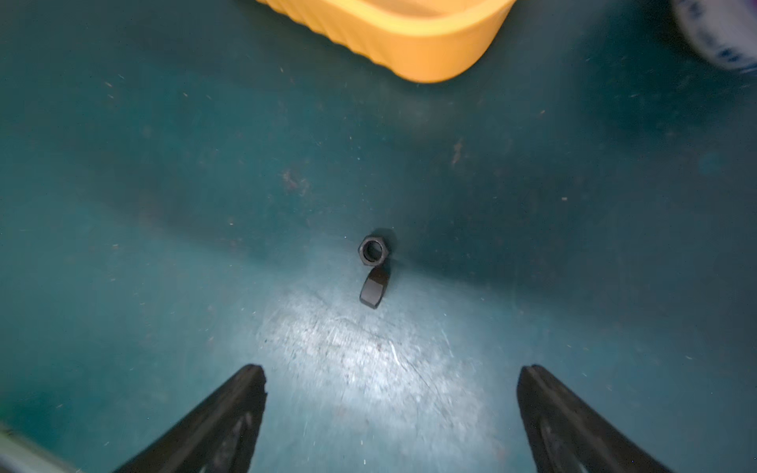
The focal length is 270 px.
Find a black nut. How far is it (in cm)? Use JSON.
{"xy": [374, 250], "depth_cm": 17.5}
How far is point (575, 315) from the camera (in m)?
0.159
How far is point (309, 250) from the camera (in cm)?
18.4
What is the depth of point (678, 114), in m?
0.154
